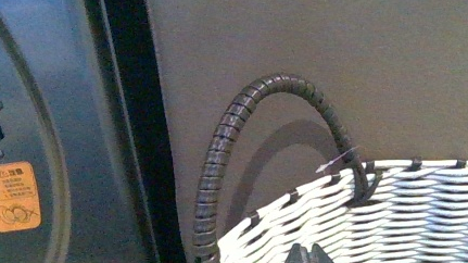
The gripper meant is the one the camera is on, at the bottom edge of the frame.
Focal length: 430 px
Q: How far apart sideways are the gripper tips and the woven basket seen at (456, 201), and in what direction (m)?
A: right by 0.139 meters
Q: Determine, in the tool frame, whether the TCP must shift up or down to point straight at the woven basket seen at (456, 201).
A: down
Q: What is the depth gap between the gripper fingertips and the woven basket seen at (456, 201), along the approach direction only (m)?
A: around 0.188 meters
